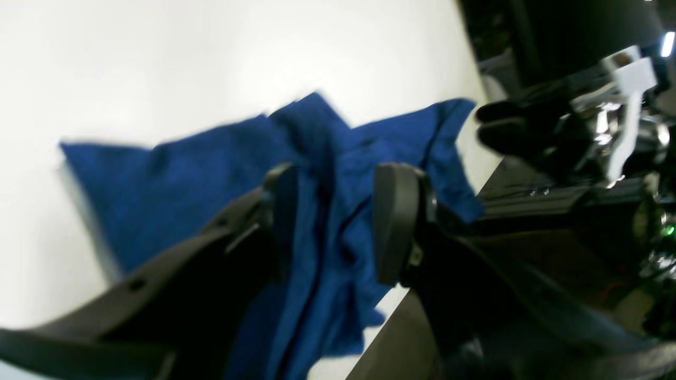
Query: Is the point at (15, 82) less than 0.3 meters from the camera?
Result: yes
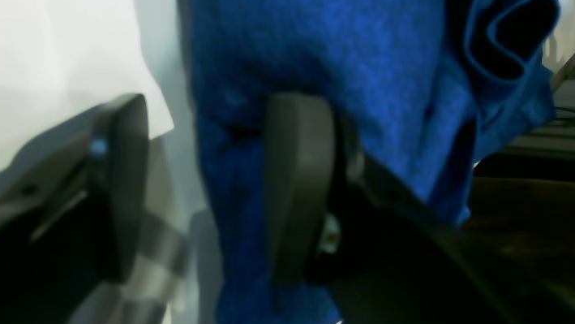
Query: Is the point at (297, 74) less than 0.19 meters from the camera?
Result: yes
